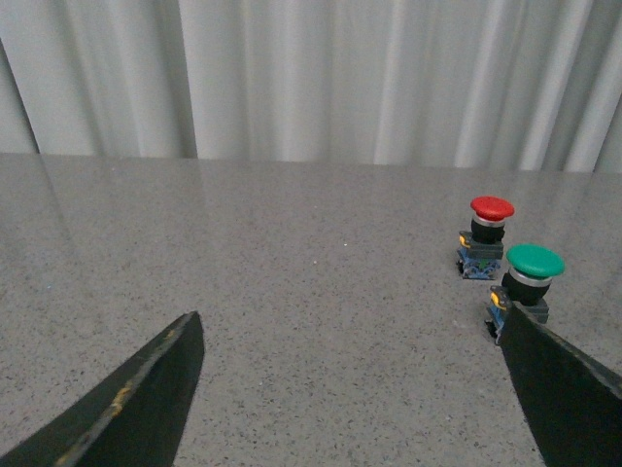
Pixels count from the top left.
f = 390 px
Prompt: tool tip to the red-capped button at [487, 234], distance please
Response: 30.3 centimetres.

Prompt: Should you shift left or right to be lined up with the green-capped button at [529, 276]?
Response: Right.

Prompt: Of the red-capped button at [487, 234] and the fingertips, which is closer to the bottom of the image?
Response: The fingertips.

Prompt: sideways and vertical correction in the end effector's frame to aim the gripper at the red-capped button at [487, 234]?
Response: 15.6 centimetres right / 10.7 centimetres down.

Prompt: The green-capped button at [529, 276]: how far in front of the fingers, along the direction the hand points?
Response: 14.6 centimetres.

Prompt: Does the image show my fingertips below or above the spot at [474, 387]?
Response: Above.

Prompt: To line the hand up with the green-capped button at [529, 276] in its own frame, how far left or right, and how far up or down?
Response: 14.7 centimetres right / 9.1 centimetres down.

